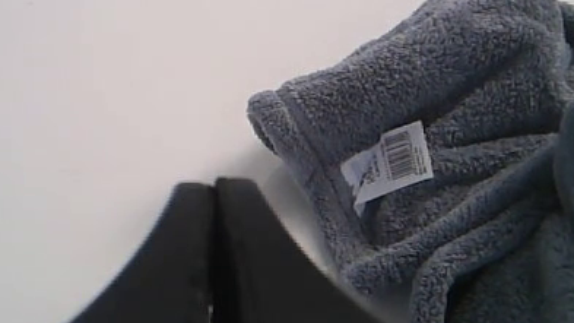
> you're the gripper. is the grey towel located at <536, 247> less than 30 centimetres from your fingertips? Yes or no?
yes
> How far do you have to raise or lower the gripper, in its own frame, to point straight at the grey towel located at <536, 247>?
8.0 centimetres down
